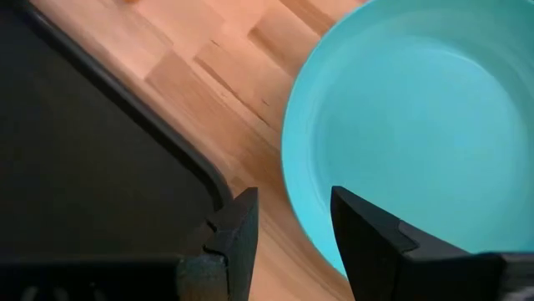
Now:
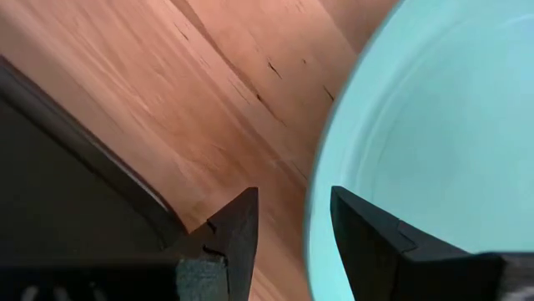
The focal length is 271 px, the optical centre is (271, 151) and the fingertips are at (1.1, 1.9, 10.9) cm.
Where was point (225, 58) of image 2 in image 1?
[240, 100]
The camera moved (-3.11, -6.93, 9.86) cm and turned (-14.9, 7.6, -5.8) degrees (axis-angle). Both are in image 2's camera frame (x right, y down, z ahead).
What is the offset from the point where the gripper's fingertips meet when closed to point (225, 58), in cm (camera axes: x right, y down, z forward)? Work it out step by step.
Match in image 1: (240, 100)
Lens distortion: small
Without the rotation = (240, 100) rotated by (14.9, -7.6, 5.8) degrees = (208, 14)
Disparity in y = 14 - 58 = -44 px
Pixels from centre = 14 - 151 = -137 px
Depth = (focal length * move down - pixels from centre * move ahead) / disparity = (271 * (-6.93) - (-137) * 9.86) / (-44) = (-1878.03 - (-1350.82)) / (-44) = -527.21 / (-44) = 12.0 cm
Right of the camera = (x - centre x) * depth / focal length = (225 - 271) * 12.0 / 271 = -2.0 cm
Down from the camera = (y - centre y) * depth / focal length = (58 - 151) * 12.0 / 271 = -4.1 cm
From the fingertips = (right, down, depth) - fingertips = (-2.0, -4.1, 12.0) - (1.1, 1.9, 10.9) = (-3.1, -6.0, 1.1) cm
If I closed now, would that point be between the fingertips? no
